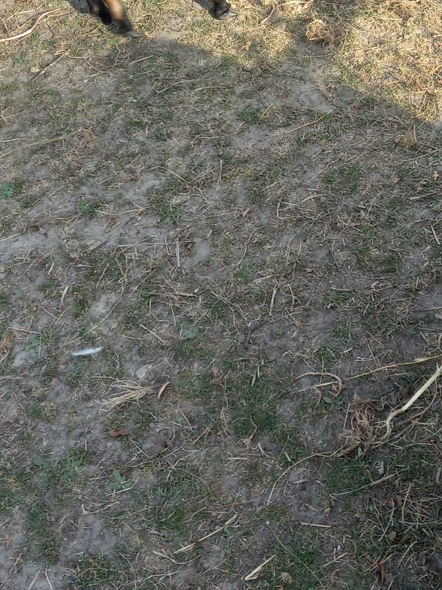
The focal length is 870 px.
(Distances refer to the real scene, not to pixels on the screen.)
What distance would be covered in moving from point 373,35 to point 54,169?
1.70 m

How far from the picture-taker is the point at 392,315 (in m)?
3.23

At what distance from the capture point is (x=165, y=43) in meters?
4.43

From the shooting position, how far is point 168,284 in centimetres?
349

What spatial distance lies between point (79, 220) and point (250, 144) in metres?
0.82

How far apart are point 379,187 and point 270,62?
1.03m

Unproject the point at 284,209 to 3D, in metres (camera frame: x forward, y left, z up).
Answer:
(3.62, -0.26, 0.36)

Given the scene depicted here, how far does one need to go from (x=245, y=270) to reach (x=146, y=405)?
0.66m

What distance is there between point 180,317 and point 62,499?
2.53 ft

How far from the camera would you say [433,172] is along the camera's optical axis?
360cm

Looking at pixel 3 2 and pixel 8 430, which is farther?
pixel 3 2

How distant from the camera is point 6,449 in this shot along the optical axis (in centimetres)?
315

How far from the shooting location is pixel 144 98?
13.7ft

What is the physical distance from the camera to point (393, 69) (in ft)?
13.3

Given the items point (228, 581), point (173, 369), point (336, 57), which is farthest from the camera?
point (336, 57)

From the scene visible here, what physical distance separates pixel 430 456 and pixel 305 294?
0.79 m

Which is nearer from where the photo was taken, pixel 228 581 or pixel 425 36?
pixel 228 581

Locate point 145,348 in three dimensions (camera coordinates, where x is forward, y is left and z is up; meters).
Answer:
(3.33, 0.27, -0.19)

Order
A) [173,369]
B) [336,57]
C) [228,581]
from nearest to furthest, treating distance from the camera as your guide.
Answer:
[228,581] → [173,369] → [336,57]

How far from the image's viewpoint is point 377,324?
3223mm

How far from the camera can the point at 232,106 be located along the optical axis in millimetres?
4050

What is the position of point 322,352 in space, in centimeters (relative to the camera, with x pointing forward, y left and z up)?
(318, -37, -20)
